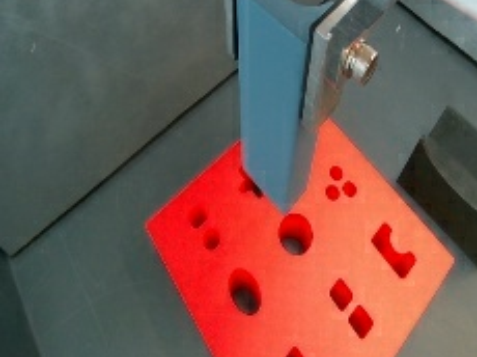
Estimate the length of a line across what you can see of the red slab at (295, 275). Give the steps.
True size ≈ 22.5 cm
Edges: (212, 349), (393, 190)
Apparent size = sqrt((393 - 212)^2 + (349 - 190)^2) = 241 px
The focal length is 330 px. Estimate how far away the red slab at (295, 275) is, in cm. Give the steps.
Distance from the camera = focal length * true size / apparent size = 330 * 22.5 / 241 = 30.8 cm
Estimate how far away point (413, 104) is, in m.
0.48
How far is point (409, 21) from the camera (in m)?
0.56
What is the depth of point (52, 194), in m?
0.38
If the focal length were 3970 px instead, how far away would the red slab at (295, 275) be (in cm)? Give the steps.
Distance from the camera = focal length * true size / apparent size = 3970 * 22.5 / 241 = 370.6 cm
